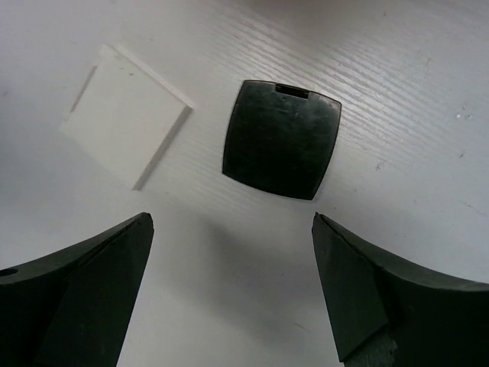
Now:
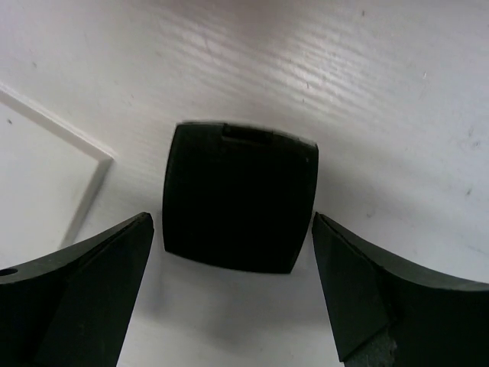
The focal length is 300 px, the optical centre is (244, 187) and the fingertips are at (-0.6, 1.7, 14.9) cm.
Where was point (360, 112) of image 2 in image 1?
[377, 86]
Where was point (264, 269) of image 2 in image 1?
[292, 194]
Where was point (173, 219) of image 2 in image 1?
[231, 151]
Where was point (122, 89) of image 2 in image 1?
[207, 58]
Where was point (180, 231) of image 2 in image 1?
[235, 159]
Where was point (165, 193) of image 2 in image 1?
[228, 129]
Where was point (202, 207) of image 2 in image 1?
[253, 142]
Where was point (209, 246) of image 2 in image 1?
[254, 173]
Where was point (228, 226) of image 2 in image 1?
[270, 158]
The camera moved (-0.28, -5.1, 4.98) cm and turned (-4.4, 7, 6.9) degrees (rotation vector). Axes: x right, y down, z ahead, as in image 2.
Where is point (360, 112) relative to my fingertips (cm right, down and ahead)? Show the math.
In image 1: (377, 86)
Lens distortion: small
Corrected for the turn = (377, 86) rotated by (4.4, -7, -6.9) degrees = (325, 52)
Shift in y = 52 - 112 = -60 px
Pixels from centre = 52 - 187 = -135 px
Depth = (focal length * move down - pixels from centre * move ahead) / shift = (300 * (-5.1) - (-135) * 4.98) / (-60) = (-1530 - (-672.3)) / (-60) = -857.7 / (-60) = 14.3 cm
Right of the camera = (x - centre x) * depth / focal length = (360 - 244) * 14.3 / 300 = 5.5 cm
Down from the camera = (y - centre y) * depth / focal length = (112 - 187) * 14.3 / 300 = -3.6 cm
From the fingertips = (right, down, depth) - fingertips = (5.5, -3.6, 14.3) - (-0.6, 1.7, 14.9) = (6.1, -5.3, -0.6) cm
Would the fingertips close on that exact spot? no
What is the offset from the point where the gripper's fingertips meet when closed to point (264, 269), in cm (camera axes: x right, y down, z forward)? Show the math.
In image 1: (292, 194)
Lens distortion: small
Corrected for the turn = (292, 194) rotated by (4.4, -7, -6.9) degrees = (254, 167)
Shift in y = 167 - 269 = -102 px
Pixels from centre = 167 - 187 = -20 px
Depth = (focal length * move down - pixels from centre * move ahead) / shift = (300 * (-5.1) - (-20) * 4.98) / (-102) = (-1530 - (-99.6)) / (-102) = -1430.4 / (-102) = 14.0 cm
Right of the camera = (x - centre x) * depth / focal length = (264 - 244) * 14.0 / 300 = 0.9 cm
Down from the camera = (y - centre y) * depth / focal length = (269 - 187) * 14.0 / 300 = 3.8 cm
From the fingertips = (right, down, depth) - fingertips = (0.9, 3.8, 14.0) - (-0.6, 1.7, 14.9) = (1.5, 2.1, -0.9) cm
Would the fingertips close on that exact spot? yes
